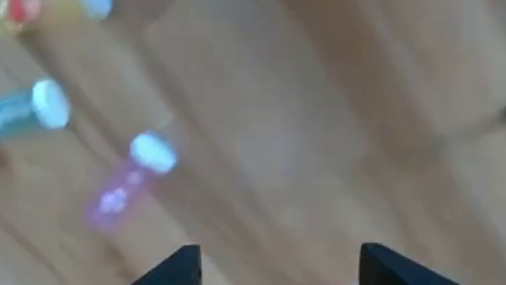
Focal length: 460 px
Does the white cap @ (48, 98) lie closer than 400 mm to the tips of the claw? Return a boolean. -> True
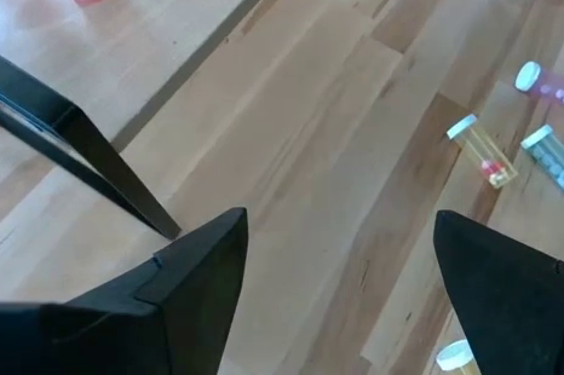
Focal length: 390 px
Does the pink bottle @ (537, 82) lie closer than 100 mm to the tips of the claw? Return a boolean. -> False
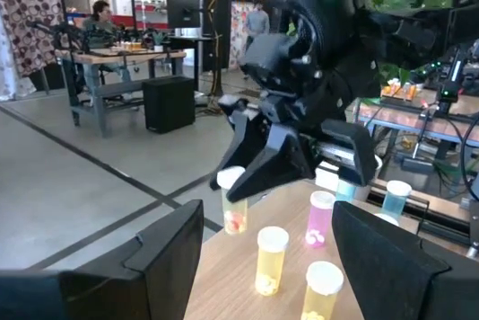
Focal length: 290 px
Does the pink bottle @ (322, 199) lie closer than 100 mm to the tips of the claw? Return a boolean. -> False
